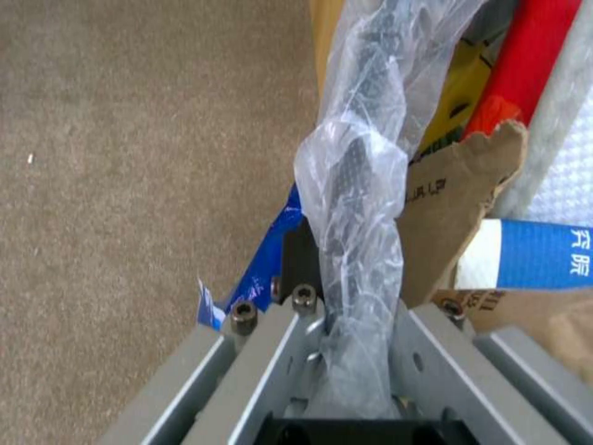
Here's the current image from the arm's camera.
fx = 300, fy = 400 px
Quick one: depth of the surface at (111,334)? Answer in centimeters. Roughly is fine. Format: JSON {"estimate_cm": 39}
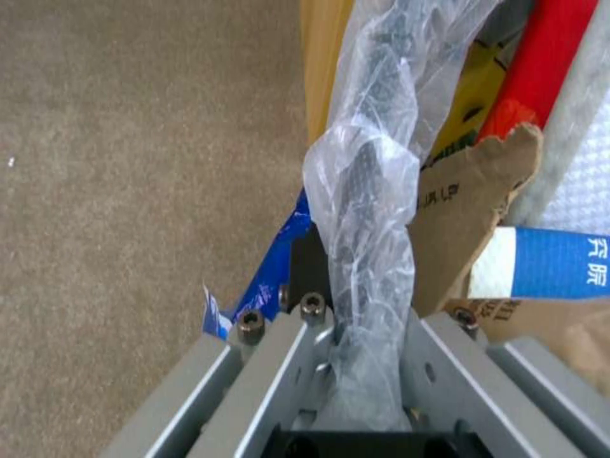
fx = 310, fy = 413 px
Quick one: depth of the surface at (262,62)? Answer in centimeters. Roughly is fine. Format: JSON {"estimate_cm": 58}
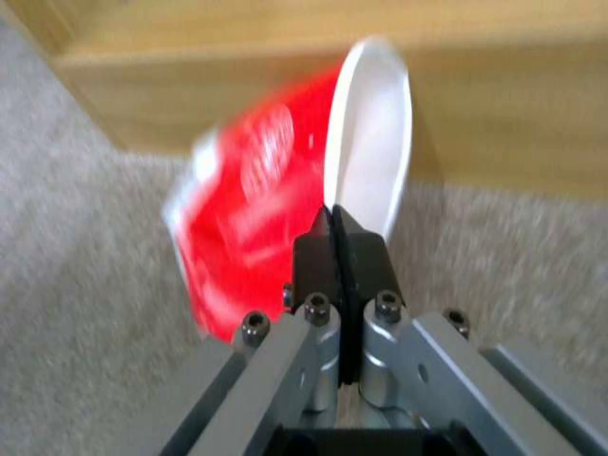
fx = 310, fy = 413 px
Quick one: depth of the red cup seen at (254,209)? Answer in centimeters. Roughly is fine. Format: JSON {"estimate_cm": 17}
